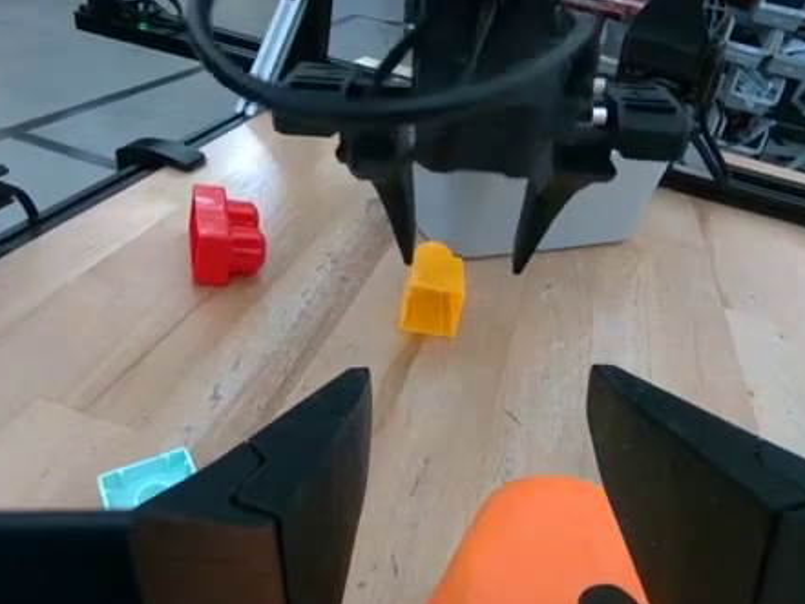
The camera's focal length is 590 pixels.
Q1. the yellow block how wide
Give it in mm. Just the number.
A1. 31

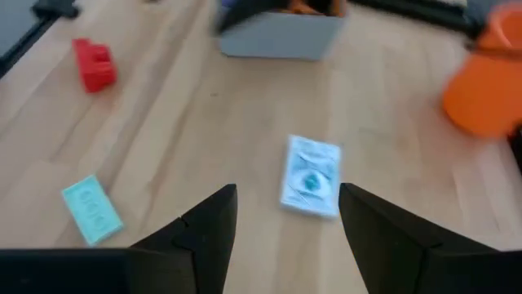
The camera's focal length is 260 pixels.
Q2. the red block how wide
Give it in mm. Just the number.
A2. 41

